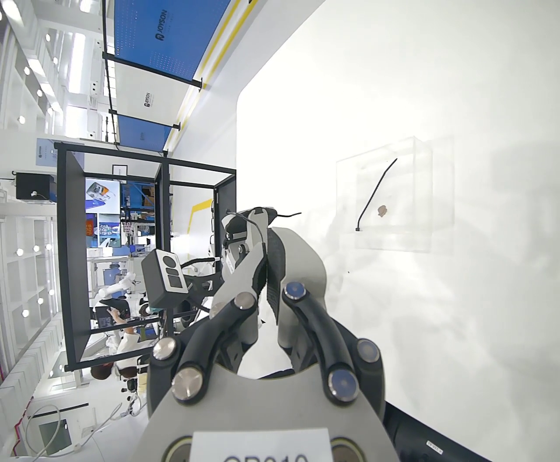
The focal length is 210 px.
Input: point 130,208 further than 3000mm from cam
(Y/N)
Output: Y
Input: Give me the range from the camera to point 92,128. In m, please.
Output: 3.81
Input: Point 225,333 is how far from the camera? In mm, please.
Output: 76
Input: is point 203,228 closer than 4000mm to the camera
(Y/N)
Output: Y
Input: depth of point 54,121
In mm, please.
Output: 3532
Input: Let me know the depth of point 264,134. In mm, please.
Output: 492
